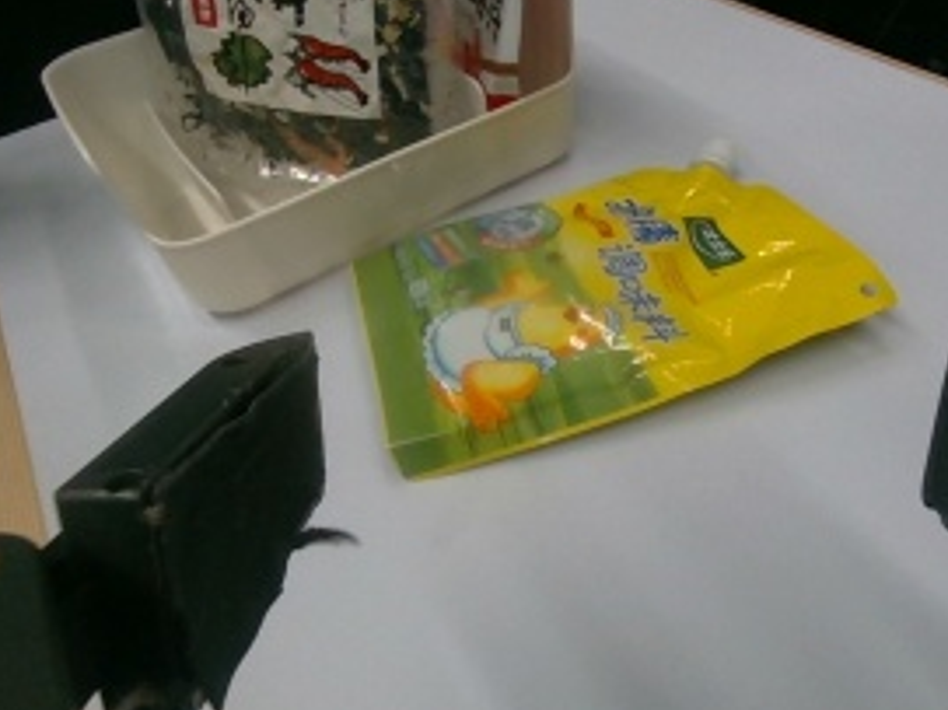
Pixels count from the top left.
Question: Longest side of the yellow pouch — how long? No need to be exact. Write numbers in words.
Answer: Twenty centimetres.

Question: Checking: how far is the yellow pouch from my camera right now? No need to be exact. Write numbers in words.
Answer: Thirty-one centimetres.

